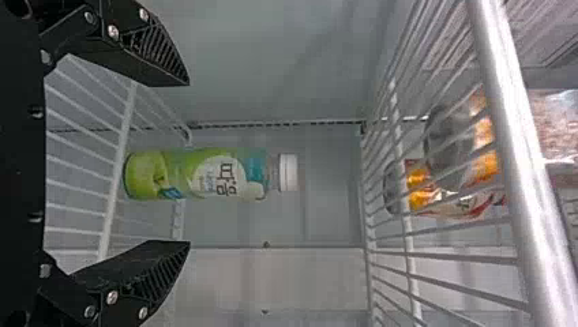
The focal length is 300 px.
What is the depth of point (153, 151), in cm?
30.9
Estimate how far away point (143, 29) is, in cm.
13.3
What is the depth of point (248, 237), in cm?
45.8
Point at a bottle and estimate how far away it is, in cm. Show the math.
Pixel: (201, 173)
Edges: (124, 173), (296, 173)
Span in pixels = 296 − 124 = 172 px
True span ≈ 17.3 cm
Distance = focal length × true span / span in pixels = 300 × 17.3 / 172 = 30.2 cm
